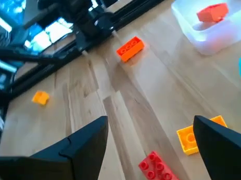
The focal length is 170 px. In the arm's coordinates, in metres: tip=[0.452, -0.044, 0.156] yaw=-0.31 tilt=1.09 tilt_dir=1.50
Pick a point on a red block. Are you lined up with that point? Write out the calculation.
Red block: pixel (159, 168)
Spot straight below the gripper: (196, 176)
Offset right in the image ≈ -0.042 m
Offset up in the image ≈ 0.009 m
Image right, in the arm's axes = (cos(yaw), sin(yaw)) = (cos(-0.31), sin(-0.31)) = (0.952, -0.305)
Image up, in the arm's axes = (-sin(yaw), cos(yaw)) = (0.305, 0.952)
Move = offset right * image right + offset up * image up = -0.042 * (0.952, -0.305) + 0.009 * (0.305, 0.952) = (-0.037, 0.021) m
Target = tip + move = (0.452, -0.044) + (-0.037, 0.021) = (0.415, -0.023) m
Length of the move = sqrt((-0.037)^2 + 0.021^2) = 0.043 m
Lined up (within 0.02 m)? 0.043 >= 0.02, so no
